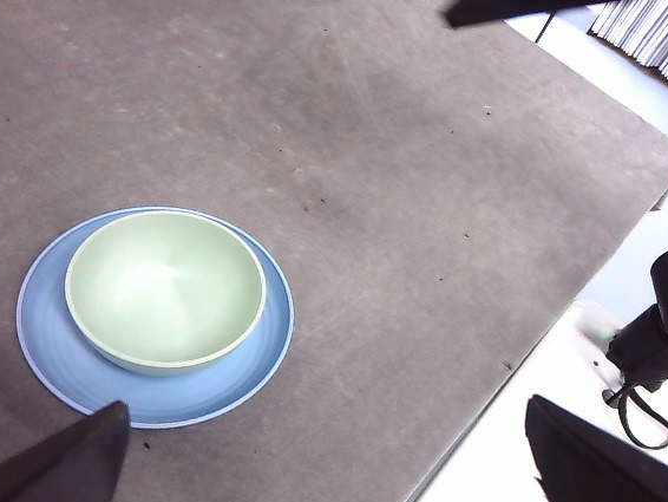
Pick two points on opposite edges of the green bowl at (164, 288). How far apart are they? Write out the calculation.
Physical size ~ 13.9 cm
Edge pixels: (82, 331), (248, 248)
Size in the image = sqrt((248 - 82)**2 + (331 - 248)**2) = 186 px
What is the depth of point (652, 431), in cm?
49.4
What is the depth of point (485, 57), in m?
0.86
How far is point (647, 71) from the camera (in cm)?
308.8
